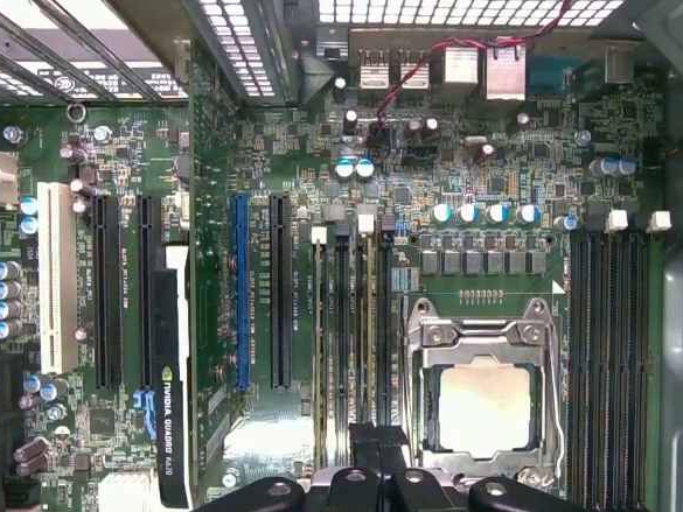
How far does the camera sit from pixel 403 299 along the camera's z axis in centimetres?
21.8

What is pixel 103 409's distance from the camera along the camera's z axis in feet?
0.72

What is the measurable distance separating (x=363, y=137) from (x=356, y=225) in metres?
0.04

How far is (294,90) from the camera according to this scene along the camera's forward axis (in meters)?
0.21

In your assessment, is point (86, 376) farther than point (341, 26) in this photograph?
Yes

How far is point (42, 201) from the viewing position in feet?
0.67

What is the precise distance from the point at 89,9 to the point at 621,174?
22.9 centimetres

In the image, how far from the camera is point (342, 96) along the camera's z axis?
0.22 m

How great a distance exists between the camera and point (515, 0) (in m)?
0.17

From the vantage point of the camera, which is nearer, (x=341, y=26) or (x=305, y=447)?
(x=341, y=26)

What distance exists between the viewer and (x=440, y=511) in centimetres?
9.5

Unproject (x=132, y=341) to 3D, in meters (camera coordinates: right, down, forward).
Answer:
(-0.100, 0.041, 0.220)

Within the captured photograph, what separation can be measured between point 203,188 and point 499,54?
13.3 cm

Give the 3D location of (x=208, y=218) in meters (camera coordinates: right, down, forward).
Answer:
(-0.047, -0.013, 0.164)

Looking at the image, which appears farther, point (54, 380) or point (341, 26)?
point (54, 380)

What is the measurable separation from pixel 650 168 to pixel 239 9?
20.4 centimetres

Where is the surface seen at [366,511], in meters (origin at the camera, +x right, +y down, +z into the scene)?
(0.005, 0.055, 0.097)

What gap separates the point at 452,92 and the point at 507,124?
3.6cm

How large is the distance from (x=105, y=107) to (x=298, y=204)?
102 millimetres

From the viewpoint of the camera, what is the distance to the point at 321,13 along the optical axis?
0.576 ft

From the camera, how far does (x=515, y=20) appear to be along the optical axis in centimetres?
18.1
